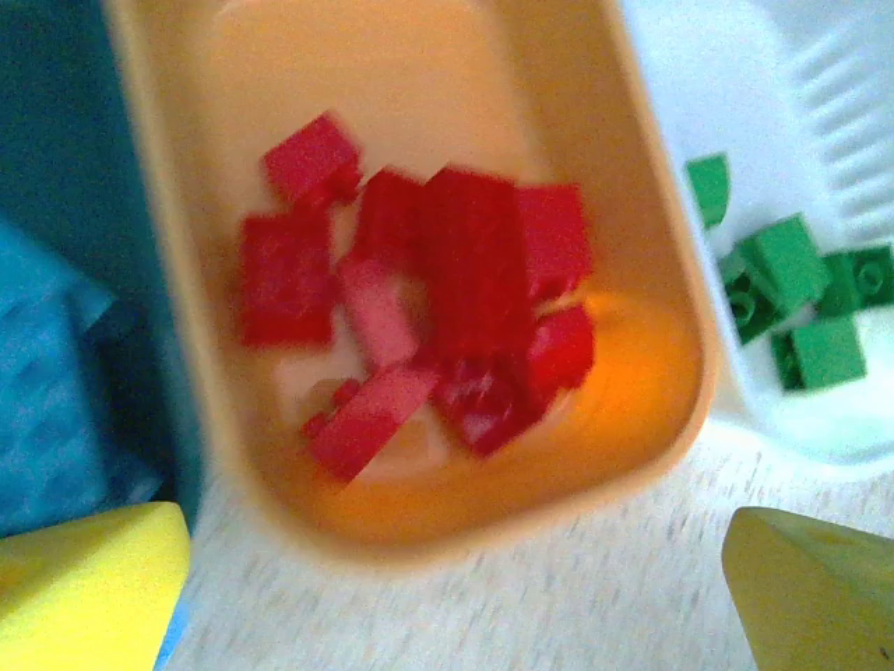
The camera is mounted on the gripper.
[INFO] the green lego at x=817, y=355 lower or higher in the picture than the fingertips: higher
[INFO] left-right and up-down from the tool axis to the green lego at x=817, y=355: 171 millimeters right, 52 millimeters down
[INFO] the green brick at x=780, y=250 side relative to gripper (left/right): right
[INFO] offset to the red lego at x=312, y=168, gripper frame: 51 millimeters left, 38 millimeters up, 129 millimeters forward
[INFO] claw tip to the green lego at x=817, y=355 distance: 239 millimeters
